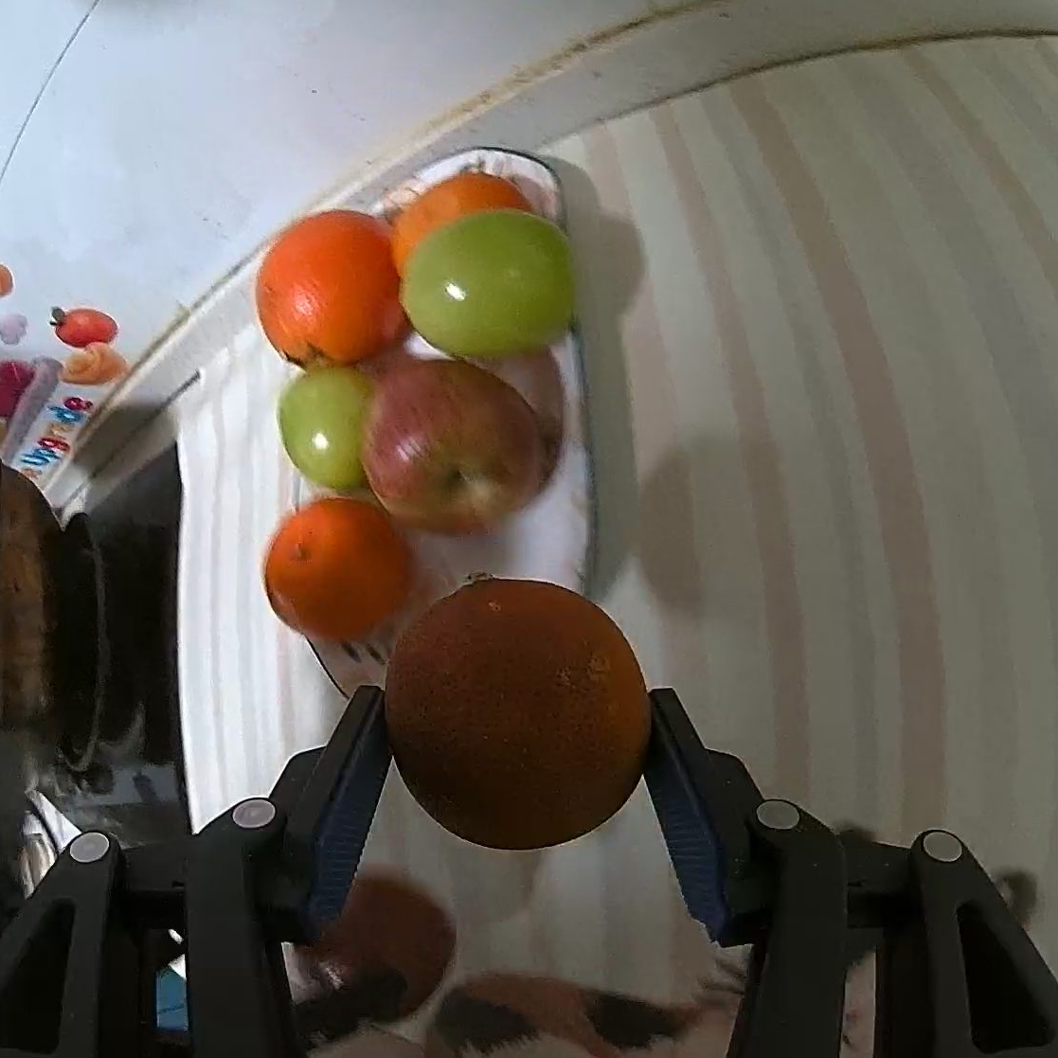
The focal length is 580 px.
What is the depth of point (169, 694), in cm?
38.4
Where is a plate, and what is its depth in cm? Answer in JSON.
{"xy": [546, 542], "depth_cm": 21.7}
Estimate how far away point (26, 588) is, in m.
0.310
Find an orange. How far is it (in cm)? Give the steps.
Pixel: (335, 563)
Edge pixels: (296, 511), (374, 627)
Size in pixels = √((374 − 296)² + (627 − 511)²) = 140 px
True size ≈ 5.8 cm
Depth = focal length × true size ÷ size in pixels = 580 × 5.8 ÷ 140 = 24.0 cm
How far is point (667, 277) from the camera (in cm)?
21.3
